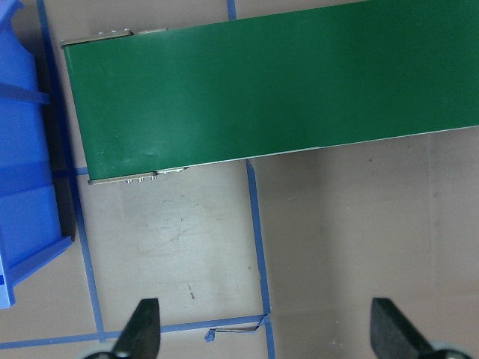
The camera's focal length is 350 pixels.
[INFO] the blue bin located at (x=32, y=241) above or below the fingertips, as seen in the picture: above
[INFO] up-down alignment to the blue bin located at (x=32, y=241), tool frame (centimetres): down: 4
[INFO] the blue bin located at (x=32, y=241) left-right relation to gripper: left
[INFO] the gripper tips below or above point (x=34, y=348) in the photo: above
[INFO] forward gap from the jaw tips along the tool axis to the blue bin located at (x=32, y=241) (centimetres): 24
